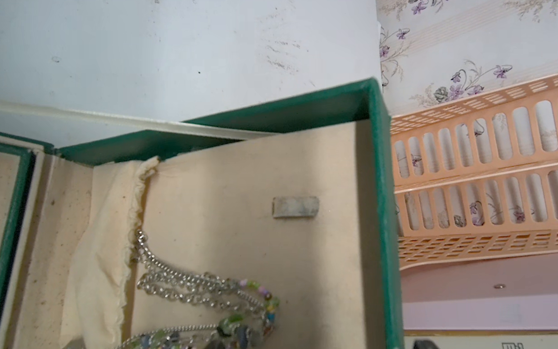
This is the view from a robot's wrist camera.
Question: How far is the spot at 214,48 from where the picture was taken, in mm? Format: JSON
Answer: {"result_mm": 313}

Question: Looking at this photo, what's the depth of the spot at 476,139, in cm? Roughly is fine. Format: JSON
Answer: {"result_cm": 40}

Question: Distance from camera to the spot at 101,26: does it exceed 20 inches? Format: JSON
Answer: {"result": false}

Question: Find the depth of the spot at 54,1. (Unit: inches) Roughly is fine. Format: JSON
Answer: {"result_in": 9}

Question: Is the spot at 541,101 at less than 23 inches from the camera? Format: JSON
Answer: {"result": true}

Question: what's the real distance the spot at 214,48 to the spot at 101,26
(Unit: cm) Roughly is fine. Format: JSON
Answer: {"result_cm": 10}

